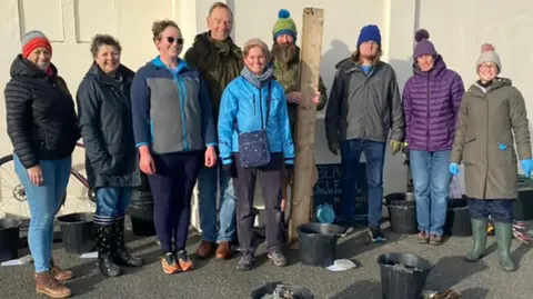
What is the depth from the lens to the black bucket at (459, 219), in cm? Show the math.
Edges: (458, 198), (458, 236)
Actual span across the view: about 38.6 cm
Apparent span = 236 - 198 = 38 px
Focal length: about 530 px
Depth = focal length * actual span / apparent span = 530 * 38.6 / 38 = 538.4 cm
